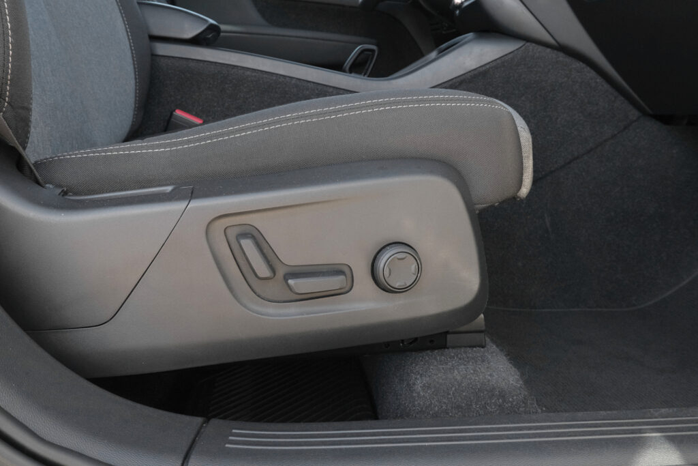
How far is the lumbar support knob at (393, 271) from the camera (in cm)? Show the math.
Endpoints: (396, 243), (396, 293)
Physical span ≈ 4.7 cm
Span in pixels = 293 − 243 = 50 px
Focal length ≈ 600 px
Distance = focal length × physical span / span in pixels = 600 × 4.7 / 50 = 56.4 cm
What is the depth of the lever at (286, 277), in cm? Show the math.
Endpoints: (224, 235), (352, 288)
Physical span ≈ 12.9 cm
Span in pixels = √((352 − 224)² + (288 − 235)²) = 139 px
Distance = focal length × physical span / span in pixels = 600 × 12.9 / 139 = 55.7 cm
